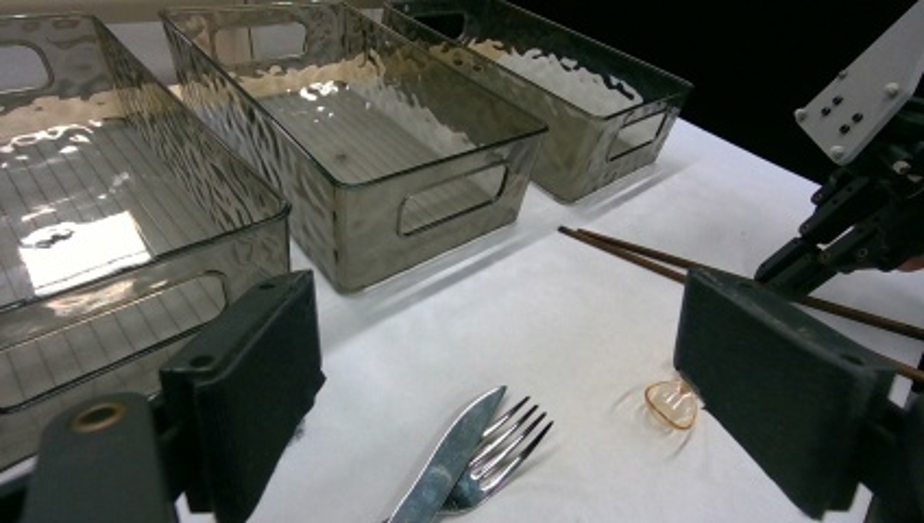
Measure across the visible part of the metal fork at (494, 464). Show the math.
Actual size ~ 1.9 cm
Edges: (478, 451), (512, 478)
Size in the image = sqrt((512 - 478)**2 + (478 - 451)**2) = 43 px
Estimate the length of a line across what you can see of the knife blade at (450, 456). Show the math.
Actual size ~ 1.5 cm
Edges: (436, 447), (465, 466)
Size in the image = sqrt((465 - 436)**2 + (466 - 447)**2) = 35 px
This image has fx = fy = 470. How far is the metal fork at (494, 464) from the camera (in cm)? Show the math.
Distance = focal length * actual size / size in the image = 470 * 1.9 / 43 = 20.8 cm
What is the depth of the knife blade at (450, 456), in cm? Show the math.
Distance = focal length * actual size / size in the image = 470 * 1.5 / 35 = 20.1 cm
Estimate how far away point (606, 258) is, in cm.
33.8
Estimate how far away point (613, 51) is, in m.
0.458
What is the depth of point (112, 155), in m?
0.327
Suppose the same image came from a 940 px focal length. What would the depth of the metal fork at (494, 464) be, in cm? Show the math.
Distance = focal length * actual size / size in the image = 940 * 1.9 / 43 = 41.5 cm
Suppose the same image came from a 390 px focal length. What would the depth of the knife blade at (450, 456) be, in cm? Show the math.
Distance = focal length * actual size / size in the image = 390 * 1.5 / 35 = 16.7 cm
